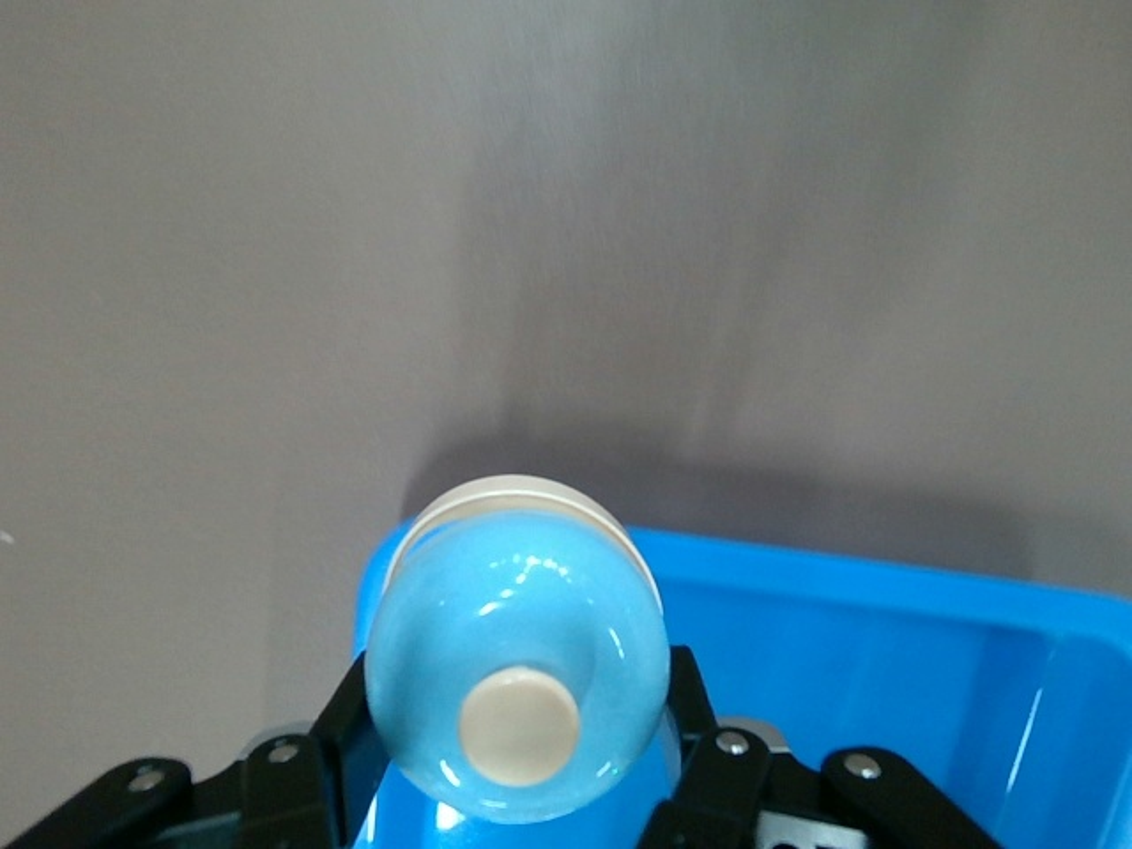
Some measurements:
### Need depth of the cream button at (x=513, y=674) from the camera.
4.5 inches

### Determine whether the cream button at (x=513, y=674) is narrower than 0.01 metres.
no

